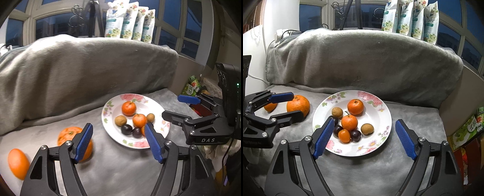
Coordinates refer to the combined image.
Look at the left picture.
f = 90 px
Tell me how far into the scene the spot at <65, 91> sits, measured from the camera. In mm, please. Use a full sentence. The distance from the camera to the spot at <65, 91> is 191 mm.
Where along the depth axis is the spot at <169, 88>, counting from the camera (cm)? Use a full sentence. The spot at <169, 88> appears at a camera distance of 47.2 cm.
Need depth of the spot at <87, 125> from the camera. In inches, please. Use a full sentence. Along the camera's viewing axis, the spot at <87, 125> is 4.3 in out.
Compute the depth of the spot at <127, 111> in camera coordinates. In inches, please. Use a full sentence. The estimated depth of the spot at <127, 111> from the camera is 9.5 in.
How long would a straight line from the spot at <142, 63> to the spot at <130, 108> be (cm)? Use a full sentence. From the spot at <142, 63> to the spot at <130, 108> it is 14.5 cm.
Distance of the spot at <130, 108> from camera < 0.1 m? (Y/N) N.
